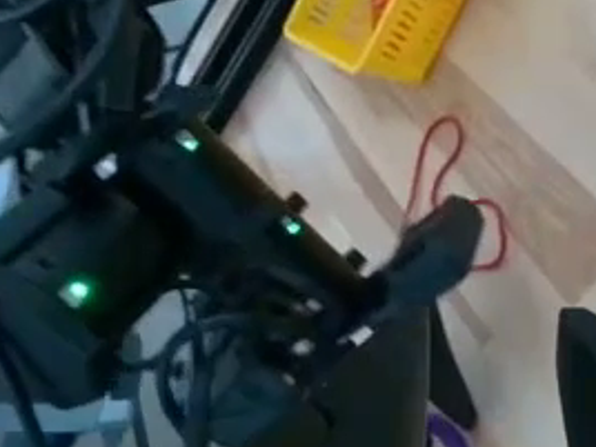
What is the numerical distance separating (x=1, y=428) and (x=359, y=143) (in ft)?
4.06

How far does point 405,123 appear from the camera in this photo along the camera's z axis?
47.5 cm

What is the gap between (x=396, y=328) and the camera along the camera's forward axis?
0.10 metres

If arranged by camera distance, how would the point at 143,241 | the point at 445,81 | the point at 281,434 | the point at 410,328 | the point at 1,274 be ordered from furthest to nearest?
1. the point at 445,81
2. the point at 143,241
3. the point at 1,274
4. the point at 410,328
5. the point at 281,434

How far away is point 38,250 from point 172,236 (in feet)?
0.18

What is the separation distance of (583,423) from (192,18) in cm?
75.1

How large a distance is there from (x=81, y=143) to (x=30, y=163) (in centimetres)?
3.3

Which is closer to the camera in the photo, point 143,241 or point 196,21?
point 143,241

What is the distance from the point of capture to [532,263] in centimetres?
36.1

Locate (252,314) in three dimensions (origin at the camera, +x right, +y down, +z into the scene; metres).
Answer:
(-0.018, 0.038, 0.314)

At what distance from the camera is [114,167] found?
0.32 metres

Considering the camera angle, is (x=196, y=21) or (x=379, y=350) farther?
(x=196, y=21)

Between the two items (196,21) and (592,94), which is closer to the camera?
(592,94)

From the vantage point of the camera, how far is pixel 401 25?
437 mm

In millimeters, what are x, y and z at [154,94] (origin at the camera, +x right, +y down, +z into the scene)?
(-60, -55, 324)

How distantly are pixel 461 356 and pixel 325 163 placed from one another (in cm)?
20.6

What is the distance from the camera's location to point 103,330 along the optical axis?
0.28 metres

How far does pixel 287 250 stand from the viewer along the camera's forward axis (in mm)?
325

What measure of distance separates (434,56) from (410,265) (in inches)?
8.35

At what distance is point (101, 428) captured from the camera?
159.1cm

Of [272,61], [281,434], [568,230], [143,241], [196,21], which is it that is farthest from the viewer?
[196,21]

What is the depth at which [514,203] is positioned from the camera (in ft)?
1.25

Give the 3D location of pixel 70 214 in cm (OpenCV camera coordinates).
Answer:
(-8.6, -0.4, 30.0)
